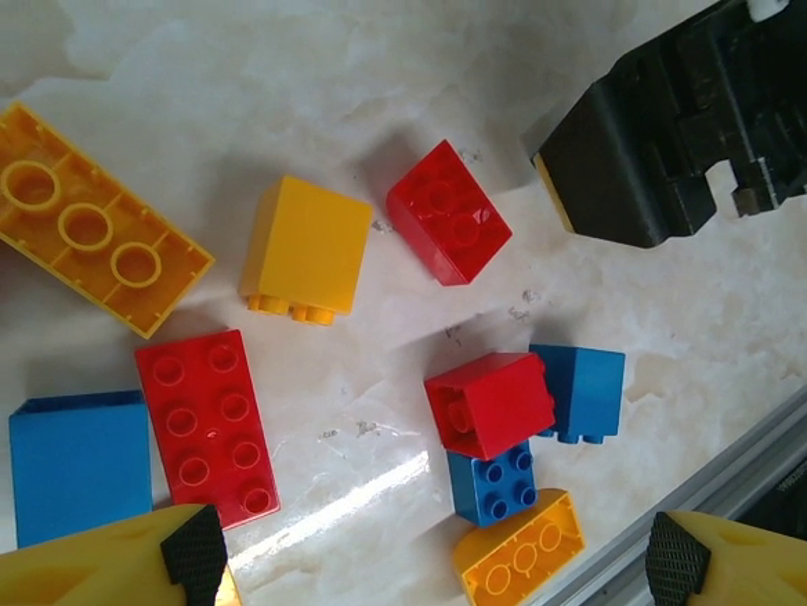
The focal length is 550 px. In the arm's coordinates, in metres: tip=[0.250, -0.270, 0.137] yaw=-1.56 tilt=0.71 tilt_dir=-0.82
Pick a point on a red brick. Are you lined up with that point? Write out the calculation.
Red brick: pixel (489, 401)
Where the gripper would land if lowered vertically: (268, 437)
Error right in the picture: about 0.081 m
Error up in the picture: about 0.009 m
Picture right, in the arm's axes = (cos(yaw), sin(yaw)) = (cos(-1.56), sin(-1.56)) = (0.011, -1.000)
Picture up, in the arm's axes = (-sin(yaw), cos(yaw)) = (1.000, 0.011)
Move = error right * picture right + error up * picture up = 0.081 * (0.011, -1.000) + 0.009 * (1.000, 0.011) = (0.010, -0.081) m
Target = tip + move = (0.250, -0.270) + (0.010, -0.081) = (0.260, -0.351) m
Length of the move = sqrt(0.010^2 + (-0.081)^2) = 0.082 m
Lined up (within 0.02 m)? 0.082 >= 0.02, so no
